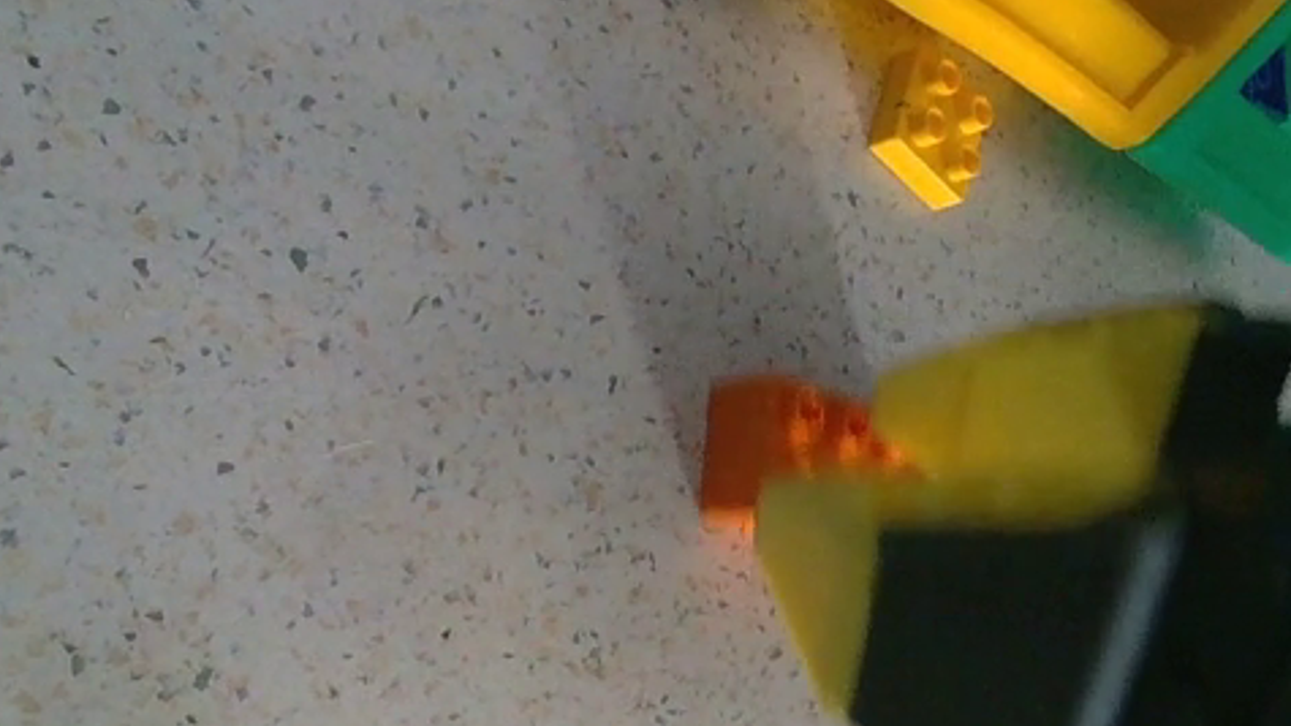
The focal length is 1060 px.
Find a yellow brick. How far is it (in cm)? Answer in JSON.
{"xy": [933, 121], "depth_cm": 27.4}
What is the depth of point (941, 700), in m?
0.154
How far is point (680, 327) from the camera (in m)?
0.239
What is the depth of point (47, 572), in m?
0.163
